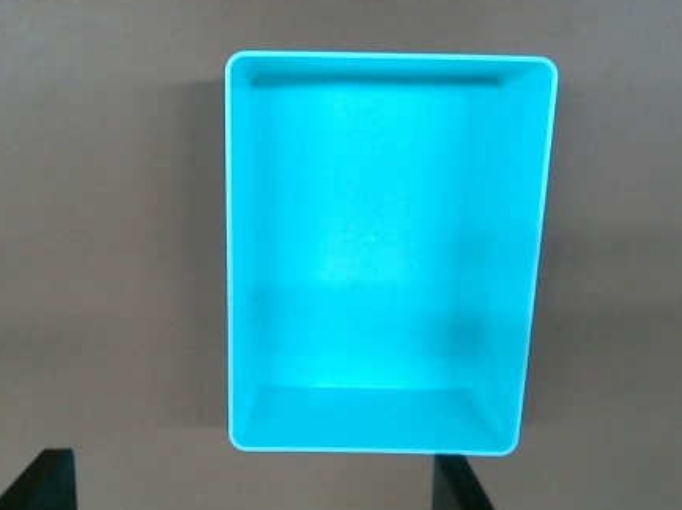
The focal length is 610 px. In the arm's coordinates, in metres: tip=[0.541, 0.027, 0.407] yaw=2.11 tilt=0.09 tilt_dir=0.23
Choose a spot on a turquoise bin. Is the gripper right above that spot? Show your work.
Turquoise bin: pixel (388, 172)
Going straight down, the gripper lands at: (295, 225)
Offset right in the image ≈ 0.082 m
Offset up in the image ≈ 0.046 m
Image right, in the arm's axes = (cos(yaw), sin(yaw)) = (cos(2.11), sin(2.11)) = (-0.513, 0.858)
Image up, in the arm's axes = (-sin(yaw), cos(yaw)) = (-0.858, -0.513)
Move = offset right × image right + offset up × image up = 0.082 × (-0.513, 0.858) + 0.046 × (-0.858, -0.513) = (-0.082, 0.047) m
Target = tip + move = (0.541, 0.027) + (-0.082, 0.047) = (0.459, 0.074) m
Length of the move = √((-0.082)² + 0.047²) = 0.095 m
Lined up (within 0.02 m)? 0.095 ≥ 0.02, so no
